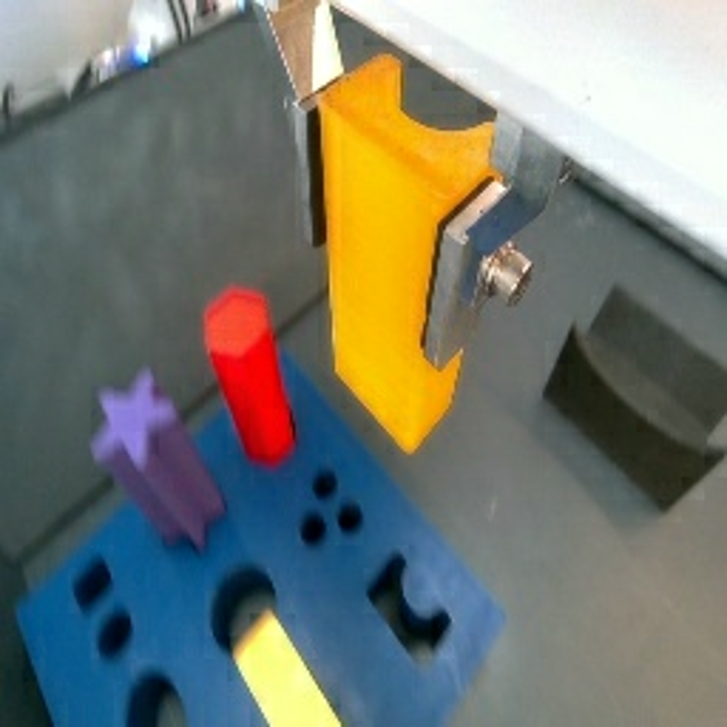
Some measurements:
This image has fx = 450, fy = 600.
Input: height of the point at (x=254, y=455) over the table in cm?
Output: 5.8cm
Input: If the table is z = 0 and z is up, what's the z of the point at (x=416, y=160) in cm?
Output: 27.8cm
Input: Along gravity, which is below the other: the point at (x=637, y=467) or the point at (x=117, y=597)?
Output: the point at (x=637, y=467)
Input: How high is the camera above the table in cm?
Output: 35.0cm
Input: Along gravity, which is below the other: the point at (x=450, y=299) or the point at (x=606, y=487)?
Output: the point at (x=606, y=487)
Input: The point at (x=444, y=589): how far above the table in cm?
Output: 5.0cm
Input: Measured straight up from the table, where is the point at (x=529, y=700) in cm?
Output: 0.0cm
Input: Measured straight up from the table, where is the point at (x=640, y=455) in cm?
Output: 2.6cm
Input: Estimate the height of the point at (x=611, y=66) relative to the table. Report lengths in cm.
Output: 31.5cm
